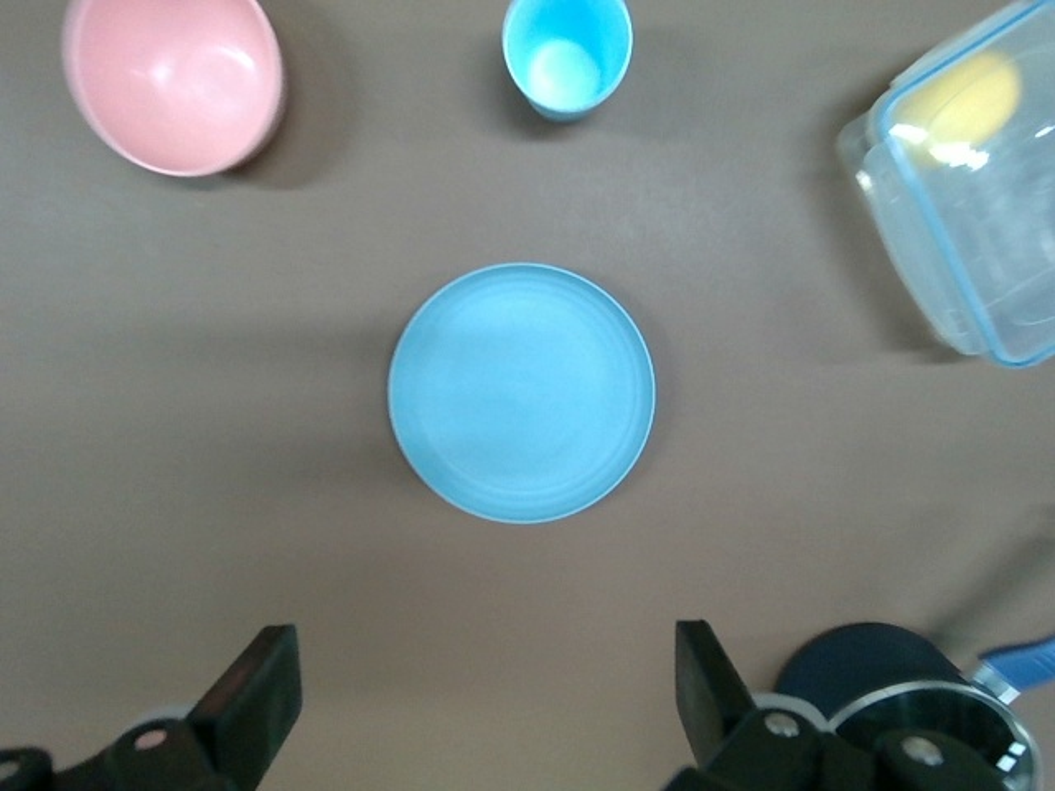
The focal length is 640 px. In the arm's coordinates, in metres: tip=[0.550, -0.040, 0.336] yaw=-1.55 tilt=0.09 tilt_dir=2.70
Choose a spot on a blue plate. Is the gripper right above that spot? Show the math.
Blue plate: at (521, 383)
Going straight down, the gripper lands at: (531, 389)
Offset right in the picture ≈ -0.008 m
Offset up in the picture ≈ 0.004 m
Picture right, in the arm's axes = (cos(yaw), sin(yaw)) = (cos(-1.55), sin(-1.55)) = (0.021, -1.000)
Picture up, in the arm's axes = (-sin(yaw), cos(yaw)) = (1.000, 0.021)
Move = offset right · picture right + offset up · picture up = -0.008 · (0.021, -1.000) + 0.004 · (1.000, 0.021) = (0.004, 0.008) m
New position = tip + move = (0.550, -0.040) + (0.004, 0.008) = (0.554, -0.032) m
Length of the move = √(0.004² + 0.008²) = 0.009 m
Lined up (within 0.02 m)? 0.009 < 0.02, so yes
